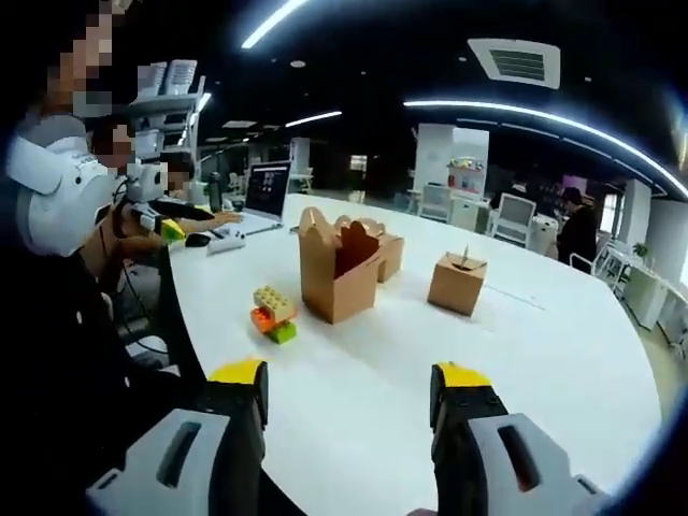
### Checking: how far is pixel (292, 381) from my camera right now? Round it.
It's about 10 in away.

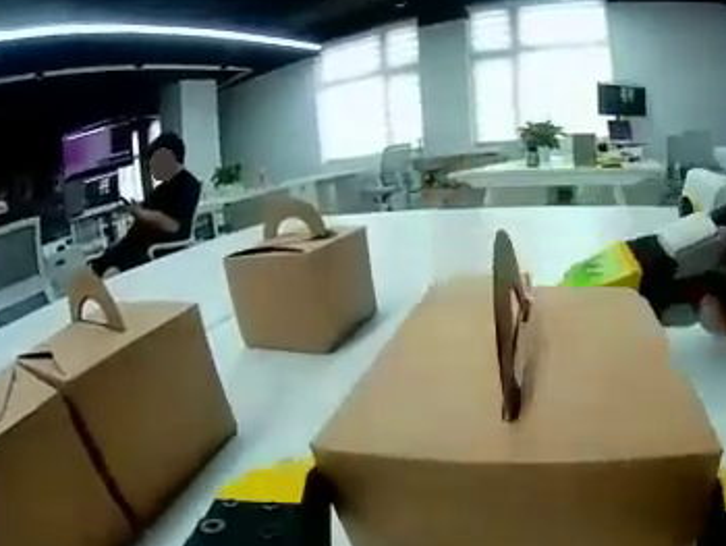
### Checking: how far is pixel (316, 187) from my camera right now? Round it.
It's about 189 in away.

